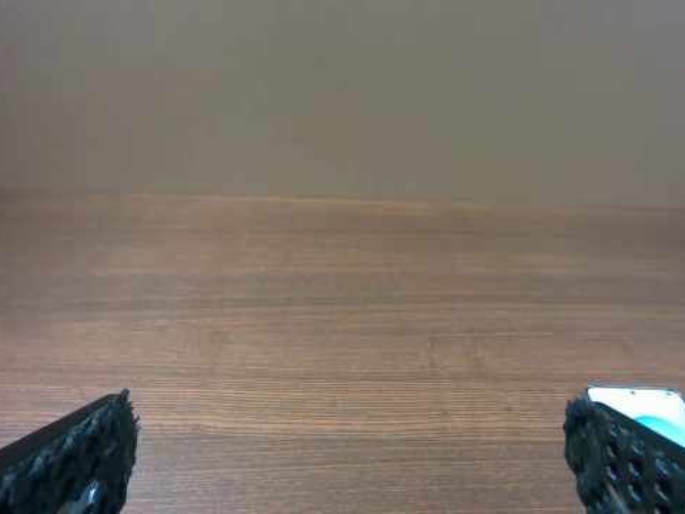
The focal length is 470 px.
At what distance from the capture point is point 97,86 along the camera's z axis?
567mm

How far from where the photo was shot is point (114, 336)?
0.38m

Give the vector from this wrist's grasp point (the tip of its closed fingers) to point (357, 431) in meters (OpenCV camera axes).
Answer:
(0.007, 0.080, 0.207)

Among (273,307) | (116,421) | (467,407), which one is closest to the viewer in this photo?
(116,421)

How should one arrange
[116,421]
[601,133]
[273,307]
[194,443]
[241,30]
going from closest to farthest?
[116,421], [194,443], [273,307], [241,30], [601,133]

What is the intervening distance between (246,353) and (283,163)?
318 millimetres

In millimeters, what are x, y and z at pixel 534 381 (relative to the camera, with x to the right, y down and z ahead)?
(146, 95, 344)

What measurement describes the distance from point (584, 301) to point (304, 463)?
31.1 centimetres

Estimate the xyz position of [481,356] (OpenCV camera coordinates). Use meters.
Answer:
(0.112, 0.080, 0.367)

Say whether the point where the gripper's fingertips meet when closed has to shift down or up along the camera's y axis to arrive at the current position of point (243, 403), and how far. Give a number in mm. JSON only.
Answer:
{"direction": "down", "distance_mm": 67}

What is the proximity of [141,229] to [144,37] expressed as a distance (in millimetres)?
221

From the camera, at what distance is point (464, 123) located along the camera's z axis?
58.6 cm

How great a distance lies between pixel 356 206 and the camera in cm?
61.4

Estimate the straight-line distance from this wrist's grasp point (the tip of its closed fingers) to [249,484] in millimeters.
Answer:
207

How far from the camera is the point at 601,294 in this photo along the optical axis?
1.465 feet

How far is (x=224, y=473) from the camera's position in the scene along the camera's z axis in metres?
0.28

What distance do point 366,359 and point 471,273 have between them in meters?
0.17

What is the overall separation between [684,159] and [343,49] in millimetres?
482

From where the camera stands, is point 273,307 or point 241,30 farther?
point 241,30

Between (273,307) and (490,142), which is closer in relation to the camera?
(273,307)

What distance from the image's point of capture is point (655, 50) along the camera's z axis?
1.768ft

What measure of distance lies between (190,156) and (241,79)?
0.402 ft

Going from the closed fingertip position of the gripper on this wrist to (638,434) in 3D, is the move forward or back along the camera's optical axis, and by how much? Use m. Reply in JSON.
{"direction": "back", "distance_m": 0.021}

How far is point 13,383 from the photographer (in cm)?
33.3

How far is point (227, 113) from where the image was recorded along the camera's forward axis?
22.88 inches

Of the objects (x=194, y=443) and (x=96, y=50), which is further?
(x=96, y=50)

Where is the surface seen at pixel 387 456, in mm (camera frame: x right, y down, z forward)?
(28, 124, 287)
